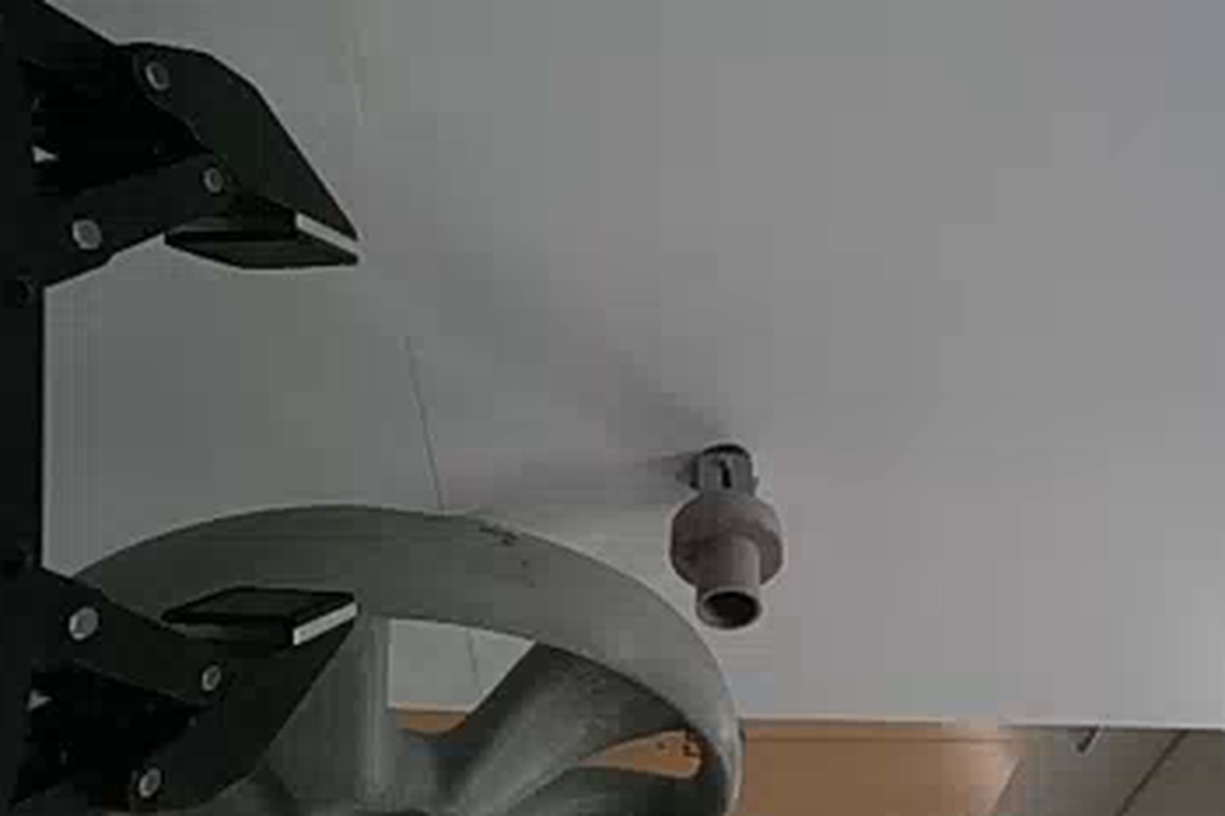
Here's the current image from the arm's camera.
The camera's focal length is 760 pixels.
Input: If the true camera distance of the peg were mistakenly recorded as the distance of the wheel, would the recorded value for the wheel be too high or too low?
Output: too high
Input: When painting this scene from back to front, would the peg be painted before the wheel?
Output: yes
